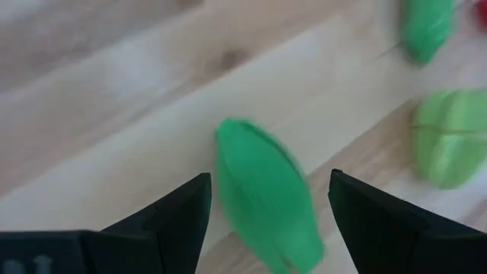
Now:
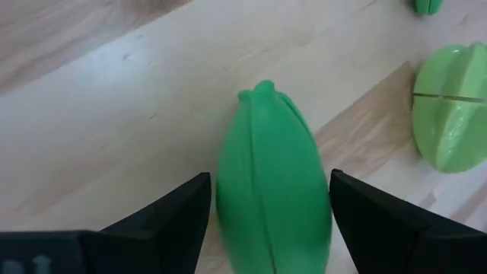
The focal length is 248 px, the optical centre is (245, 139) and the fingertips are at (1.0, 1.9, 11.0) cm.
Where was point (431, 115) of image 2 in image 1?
[427, 143]
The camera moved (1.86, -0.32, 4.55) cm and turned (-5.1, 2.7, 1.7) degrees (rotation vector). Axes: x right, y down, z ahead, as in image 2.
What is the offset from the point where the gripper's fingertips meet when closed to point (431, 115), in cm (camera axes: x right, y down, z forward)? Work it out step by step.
Same point in image 1: (427, 143)
Lens distortion: small
With the camera's turn undone = (427, 143) rotated by (5.1, -2.7, -1.7) degrees = (410, 116)
Shift in x = 410 - 431 = -21 px
Pixels from centre = 410 - 245 = 165 px
Depth = (focal length * move right - pixels from centre * move ahead) / shift = (248 * 1.86 - 165 * 4.55) / (-21) = (461.28 - 750.75) / (-21) = -289.47 / (-21) = 13.8 cm
Right of the camera ~ 10.5 cm
Down from the camera ~ -1.4 cm
Offset = (right, down, depth) - fingertips = (10.5, -1.4, 13.8) - (1.0, 1.9, 11.0) = (9.5, -3.3, 2.8) cm
Between the fingers? no
